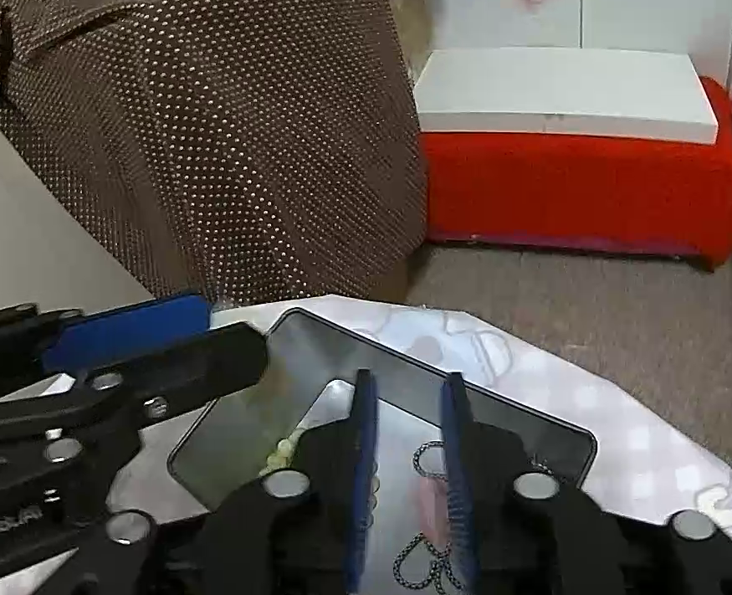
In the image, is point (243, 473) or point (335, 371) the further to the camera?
point (335, 371)

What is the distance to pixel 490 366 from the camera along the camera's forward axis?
0.263m

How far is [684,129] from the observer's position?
0.802 metres

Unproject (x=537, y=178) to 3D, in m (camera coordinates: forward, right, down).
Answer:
(0.970, 0.340, -0.234)

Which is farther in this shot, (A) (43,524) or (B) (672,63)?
(B) (672,63)

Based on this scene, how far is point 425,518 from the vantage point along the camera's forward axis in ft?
0.727

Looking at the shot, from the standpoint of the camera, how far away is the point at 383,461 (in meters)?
0.245

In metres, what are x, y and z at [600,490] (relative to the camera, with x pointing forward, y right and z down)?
(0.208, 0.105, 0.090)

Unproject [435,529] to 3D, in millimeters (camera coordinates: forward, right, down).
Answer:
(217, 30, 105)

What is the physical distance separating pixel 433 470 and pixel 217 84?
1.560 ft

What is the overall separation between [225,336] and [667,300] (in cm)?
112.4

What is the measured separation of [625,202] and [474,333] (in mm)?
836

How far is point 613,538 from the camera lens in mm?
61

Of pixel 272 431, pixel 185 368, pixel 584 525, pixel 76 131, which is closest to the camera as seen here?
pixel 584 525

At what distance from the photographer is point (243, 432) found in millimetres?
229

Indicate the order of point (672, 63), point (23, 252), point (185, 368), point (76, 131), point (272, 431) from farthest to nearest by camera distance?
1. point (672, 63)
2. point (23, 252)
3. point (76, 131)
4. point (272, 431)
5. point (185, 368)

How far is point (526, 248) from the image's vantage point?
1193mm

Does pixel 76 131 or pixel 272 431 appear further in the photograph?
pixel 76 131

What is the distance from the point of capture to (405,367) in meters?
0.205

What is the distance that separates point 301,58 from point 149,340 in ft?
1.936

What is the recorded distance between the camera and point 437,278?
3.976 feet

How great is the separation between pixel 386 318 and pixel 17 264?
0.773 meters

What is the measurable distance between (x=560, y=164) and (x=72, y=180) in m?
0.909
